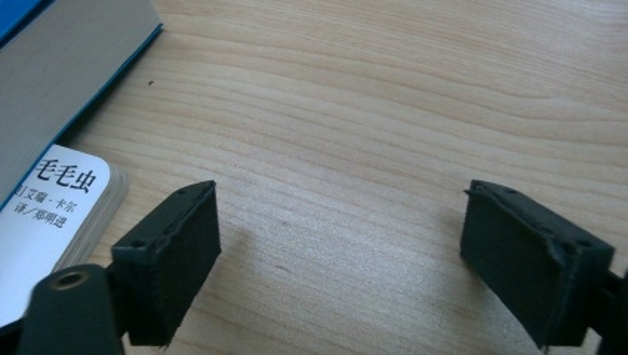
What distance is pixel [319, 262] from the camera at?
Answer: 10.4 centimetres
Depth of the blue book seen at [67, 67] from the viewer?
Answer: 11.5 centimetres
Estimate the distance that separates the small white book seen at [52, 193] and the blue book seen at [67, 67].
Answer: 4.5 centimetres
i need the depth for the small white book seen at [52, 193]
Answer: 10.8 centimetres
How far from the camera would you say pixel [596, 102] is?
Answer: 12.2 centimetres
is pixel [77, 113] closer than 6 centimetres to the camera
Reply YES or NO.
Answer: NO
